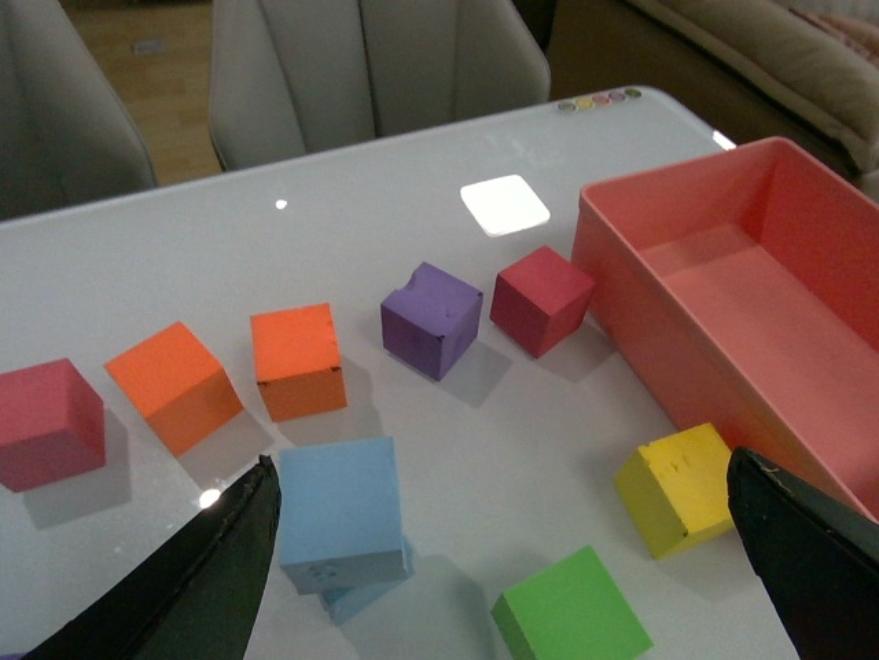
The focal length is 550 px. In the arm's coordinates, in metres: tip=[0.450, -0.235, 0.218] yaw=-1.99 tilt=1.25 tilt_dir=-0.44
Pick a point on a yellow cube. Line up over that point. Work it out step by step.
Yellow cube: pixel (669, 481)
Spot straight below the gripper: below the picture
Error right in the picture ≈ 0.157 m
Error up in the picture ≈ 0.113 m
Picture right, in the arm's axes = (cos(yaw), sin(yaw)) = (cos(-1.99), sin(-1.99)) = (-0.407, -0.913)
Picture up, in the arm's axes = (-sin(yaw), cos(yaw)) = (0.913, -0.407)
Move = error right × picture right + error up × picture up = 0.157 × (-0.407, -0.913) + 0.113 × (0.913, -0.407) = (0.039, -0.189) m
New position = tip + move = (0.450, -0.235) + (0.039, -0.189) = (0.489, -0.424) m
Length of the move = √(0.039² + (-0.189)²) = 0.193 m
Lined up before moving (within 0.02 m)? 0.193 ≥ 0.02, so no
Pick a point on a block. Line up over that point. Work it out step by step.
Block: pixel (50, 409)
Spot straight below the gripper: below the picture
Error right in the picture ≈ -0.246 m
Error up in the picture ≈ 0.150 m
Picture right, in the arm's axes = (cos(yaw), sin(yaw)) = (cos(-1.99), sin(-1.99)) = (-0.407, -0.913)
Picture up, in the arm's axes = (-sin(yaw), cos(yaw)) = (0.913, -0.407)
Move = error right × picture right + error up × picture up = -0.246 × (-0.407, -0.913) + 0.150 × (0.913, -0.407) = (0.237, 0.164) m
New position = tip + move = (0.450, -0.235) + (0.237, 0.164) = (0.687, -0.071) m
Length of the move = √(0.237² + 0.164²) = 0.288 m
Lined up before moving (within 0.02 m)? 0.288 ≥ 0.02, so no
